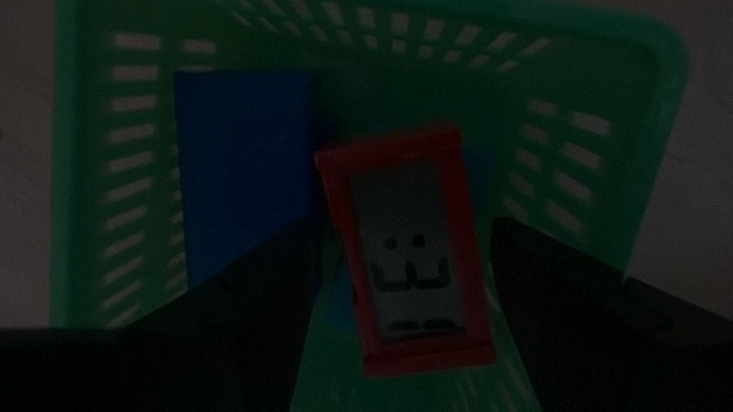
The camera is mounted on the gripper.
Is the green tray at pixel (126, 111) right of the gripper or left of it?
left

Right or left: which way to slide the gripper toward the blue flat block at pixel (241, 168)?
left

